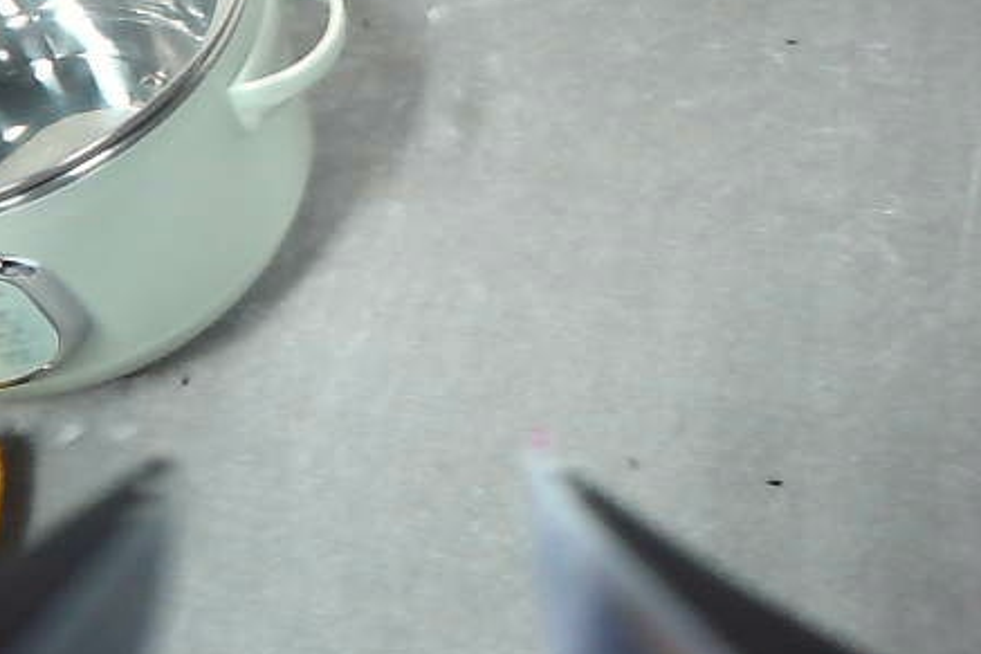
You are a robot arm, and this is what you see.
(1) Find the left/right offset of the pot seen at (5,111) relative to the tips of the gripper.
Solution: Left 0.176 meters
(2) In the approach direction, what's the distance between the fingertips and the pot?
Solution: Around 0.374 meters
